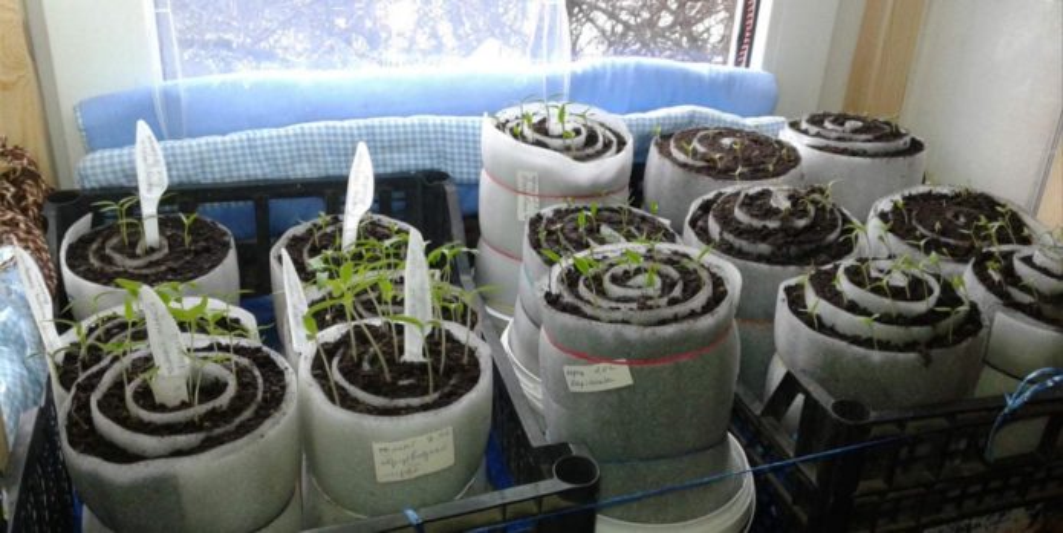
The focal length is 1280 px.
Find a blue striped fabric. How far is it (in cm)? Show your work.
Location: (378, 137)
Edges: (78, 167), (782, 118)
Apparent span = √((782 − 78)² + (167 − 118)²) = 706 px
Actual span ≈ 72.2 cm
Distance = focal length × actual span ÷ apparent span = 1280 × 72.2 ÷ 706 = 130.9 cm
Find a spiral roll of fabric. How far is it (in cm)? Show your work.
Location: (881, 333)
Edges: (776, 313), (981, 353)
Apparent span = √((981 − 776)² + (353 − 313)²) = 209 px
Actual span ≈ 15.4 cm
Distance = focal length × actual span ÷ apparent span = 1280 × 15.4 ÷ 209 = 94.3 cm
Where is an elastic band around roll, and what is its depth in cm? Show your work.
Location: (644, 360)
Edges: (554, 346), (725, 339)
Apparent span = √((725 − 554)² + (346 − 339)²) = 171 px
Actual span ≈ 12.0 cm
Distance = focal length × actual span ÷ apparent span = 1280 × 12.0 ÷ 171 = 89.8 cm
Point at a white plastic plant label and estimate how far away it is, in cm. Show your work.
Location: (416, 299)
Edges: (415, 362), (416, 230)
Apparent span = √((416 − 415)² + (362 − 230)²) = 132 px
Actual span ≈ 9.0 cm
Distance = focal length × actual span ÷ apparent span = 1280 × 9.0 ÷ 132 = 87.3 cm
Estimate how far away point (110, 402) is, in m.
0.836
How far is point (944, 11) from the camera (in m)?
1.546
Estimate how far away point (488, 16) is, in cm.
141.9
